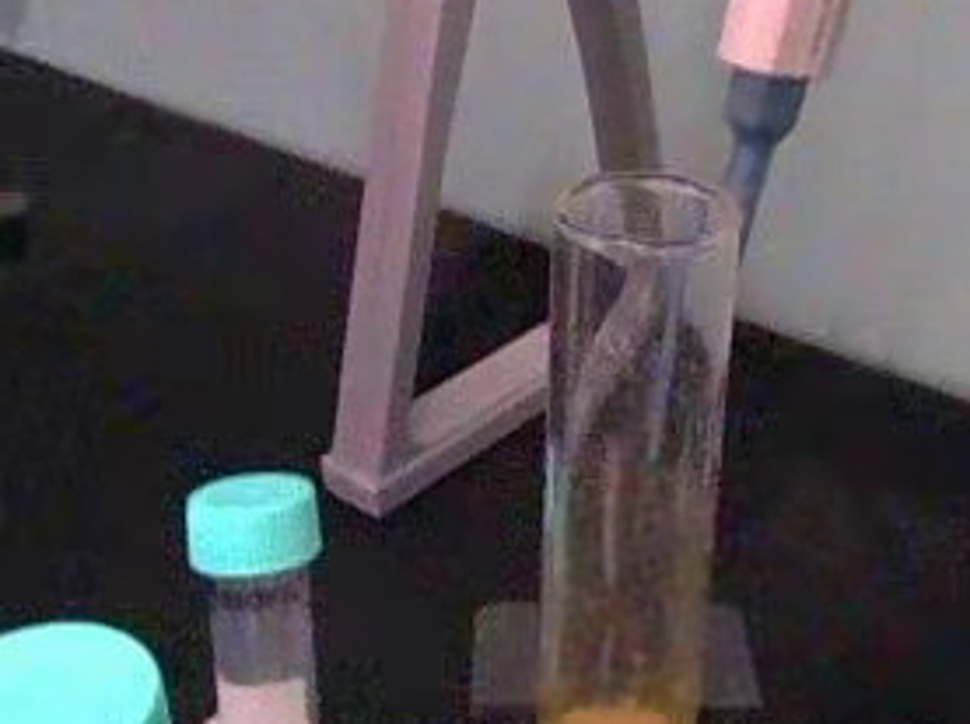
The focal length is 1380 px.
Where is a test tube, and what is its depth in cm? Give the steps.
Position in the image: (618, 351)
Edges: (545, 547), (709, 554)
Apparent size = sqrt((709 - 545)^2 + (554 - 547)^2) = 164 px
Physical size: about 1.5 cm
Distance from the camera = focal length * physical size / apparent size = 1380 * 1.5 / 164 = 12.6 cm
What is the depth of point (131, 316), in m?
0.532
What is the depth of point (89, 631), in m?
0.200
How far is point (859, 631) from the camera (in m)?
0.375
